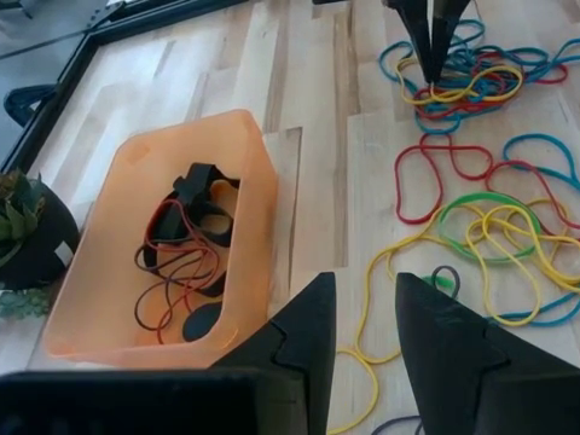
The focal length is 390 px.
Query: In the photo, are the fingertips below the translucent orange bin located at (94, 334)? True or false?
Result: False.
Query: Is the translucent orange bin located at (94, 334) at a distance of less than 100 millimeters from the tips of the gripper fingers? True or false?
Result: False.
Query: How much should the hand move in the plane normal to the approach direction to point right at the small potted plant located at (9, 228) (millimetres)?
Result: Left 256 millimeters / down 51 millimeters.
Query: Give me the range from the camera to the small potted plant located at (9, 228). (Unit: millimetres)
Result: 295 millimeters.
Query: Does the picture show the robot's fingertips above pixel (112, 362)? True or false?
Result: True.
